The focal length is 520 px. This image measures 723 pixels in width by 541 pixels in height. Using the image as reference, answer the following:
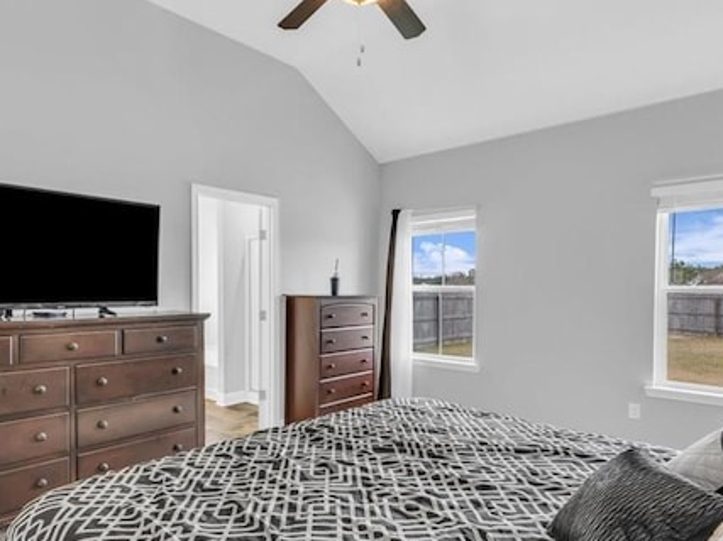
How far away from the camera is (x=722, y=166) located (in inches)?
137

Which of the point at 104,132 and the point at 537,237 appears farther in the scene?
the point at 537,237

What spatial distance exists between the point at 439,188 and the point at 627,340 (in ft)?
7.06

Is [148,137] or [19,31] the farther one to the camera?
[148,137]

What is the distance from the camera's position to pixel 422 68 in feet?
13.8

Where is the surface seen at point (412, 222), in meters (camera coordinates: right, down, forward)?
(0.51, -0.47, 5.21)

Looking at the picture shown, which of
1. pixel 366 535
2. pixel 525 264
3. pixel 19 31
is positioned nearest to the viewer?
pixel 366 535

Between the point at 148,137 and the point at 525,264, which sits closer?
the point at 148,137

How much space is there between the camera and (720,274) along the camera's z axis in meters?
3.59

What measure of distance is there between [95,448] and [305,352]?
6.19 feet

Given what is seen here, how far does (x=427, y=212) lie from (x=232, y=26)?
229 cm

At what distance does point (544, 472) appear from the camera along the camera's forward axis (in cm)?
168

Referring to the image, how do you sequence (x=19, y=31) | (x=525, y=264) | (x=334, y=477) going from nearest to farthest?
1. (x=334, y=477)
2. (x=19, y=31)
3. (x=525, y=264)

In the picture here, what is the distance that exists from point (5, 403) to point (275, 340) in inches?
86.9

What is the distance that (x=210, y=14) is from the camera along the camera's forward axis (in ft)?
12.7

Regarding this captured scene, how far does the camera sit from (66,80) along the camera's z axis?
331 cm

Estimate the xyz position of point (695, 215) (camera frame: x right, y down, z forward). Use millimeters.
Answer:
(2346, -378, 3672)

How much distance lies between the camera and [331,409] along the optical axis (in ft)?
14.5

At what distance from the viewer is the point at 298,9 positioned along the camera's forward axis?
2544 mm

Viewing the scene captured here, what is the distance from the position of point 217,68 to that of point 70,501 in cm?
349

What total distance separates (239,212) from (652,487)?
5139 mm

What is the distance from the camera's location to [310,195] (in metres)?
4.86

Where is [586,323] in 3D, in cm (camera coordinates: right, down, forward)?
(175, 42, 400)
